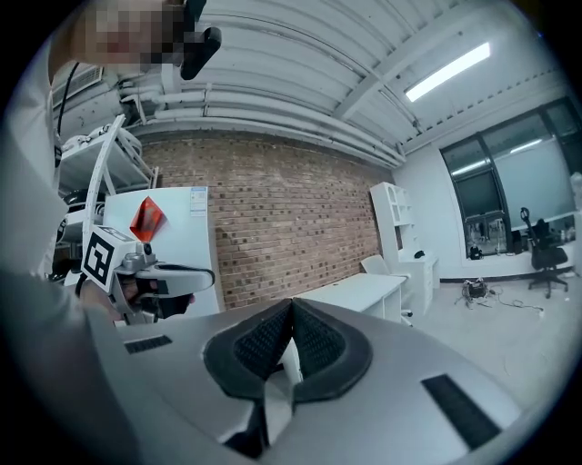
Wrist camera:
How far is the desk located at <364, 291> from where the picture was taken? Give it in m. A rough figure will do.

1.05m.

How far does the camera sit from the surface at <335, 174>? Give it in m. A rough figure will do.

Close to 1.77m.

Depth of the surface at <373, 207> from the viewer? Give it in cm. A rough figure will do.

I'd say 204cm.

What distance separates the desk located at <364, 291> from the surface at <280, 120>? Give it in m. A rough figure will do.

I'd say 1.88m.

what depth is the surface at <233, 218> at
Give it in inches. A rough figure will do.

Roughly 45in.

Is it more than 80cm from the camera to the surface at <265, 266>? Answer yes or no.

Yes.

